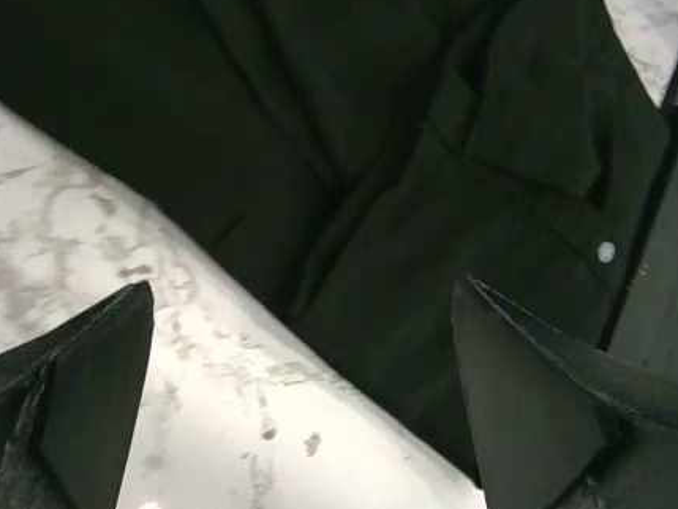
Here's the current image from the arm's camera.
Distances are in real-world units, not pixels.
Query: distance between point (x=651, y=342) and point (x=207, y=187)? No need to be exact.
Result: It's about 35 cm.
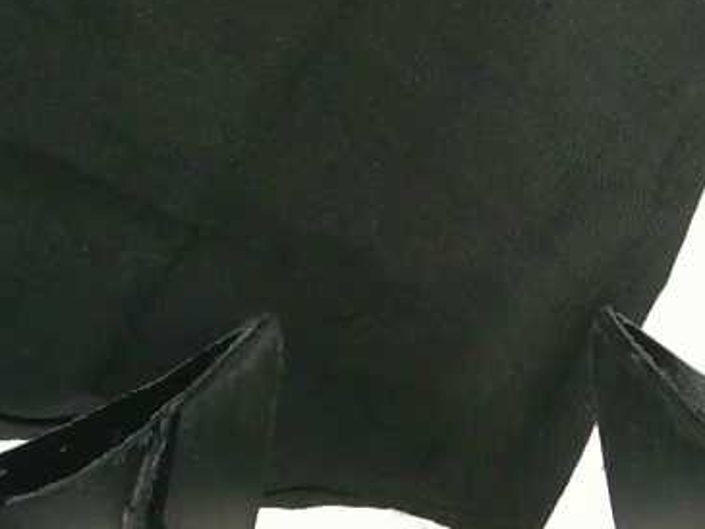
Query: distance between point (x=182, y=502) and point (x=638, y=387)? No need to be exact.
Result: It's about 7 cm.
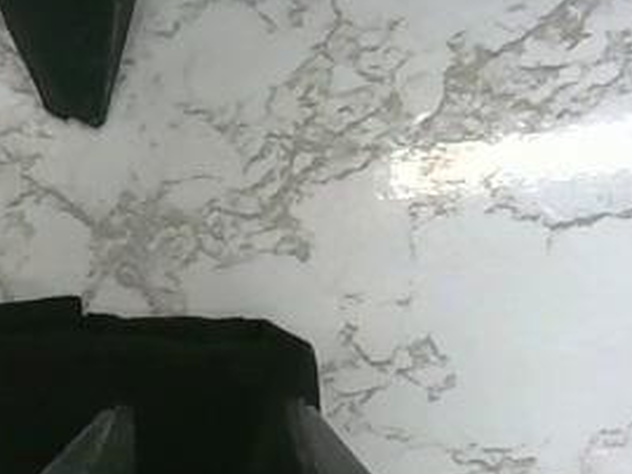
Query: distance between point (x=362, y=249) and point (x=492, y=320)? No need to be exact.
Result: It's about 3 cm.
